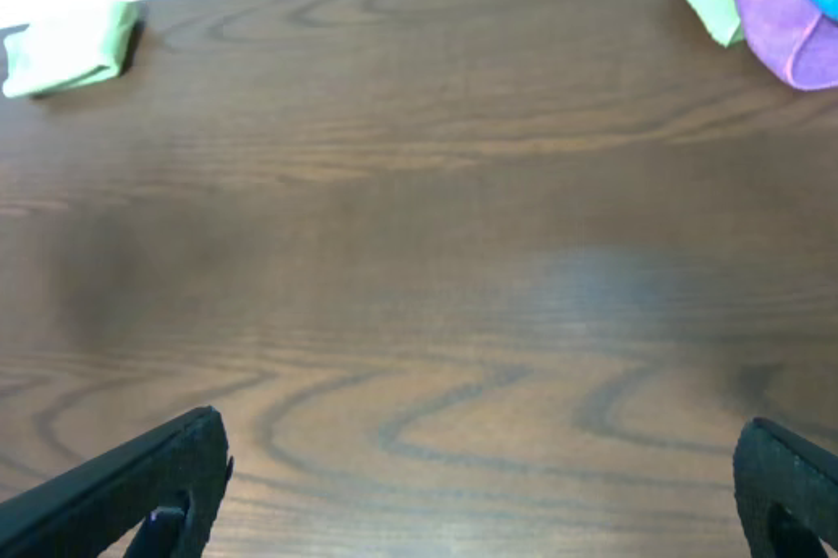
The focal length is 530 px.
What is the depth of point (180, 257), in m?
0.477
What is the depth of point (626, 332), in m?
0.354
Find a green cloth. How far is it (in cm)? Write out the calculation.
Position in the image: (67, 54)
Endpoints: (8, 64), (129, 35)
Size in the image = √((129 − 8)² + (64 − 35)²) = 124 px
Real size ≈ 15.5 cm
Distance = focal length × real size ÷ size in the image = 530 × 15.5 ÷ 124 = 66.2 cm
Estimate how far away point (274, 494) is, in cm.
35.9
